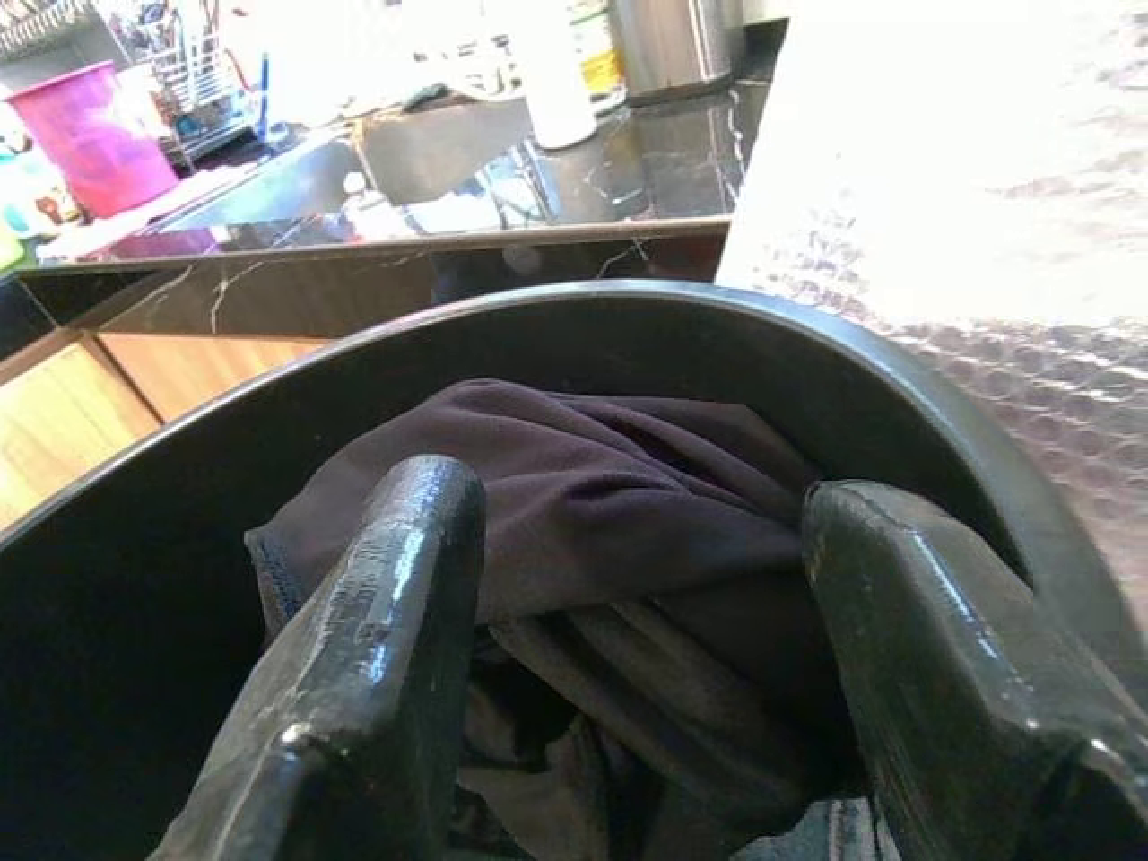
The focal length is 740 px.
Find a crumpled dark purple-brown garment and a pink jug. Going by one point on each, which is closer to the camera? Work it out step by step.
Crumpled dark purple-brown garment: at (592, 521), depth ≈ 15.4 cm
Pink jug: at (90, 137), depth ≈ 111.0 cm
Comparison: 15.4 < 111.0
Closer: crumpled dark purple-brown garment
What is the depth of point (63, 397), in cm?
108.5
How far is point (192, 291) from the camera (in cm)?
88.1
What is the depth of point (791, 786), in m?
0.149
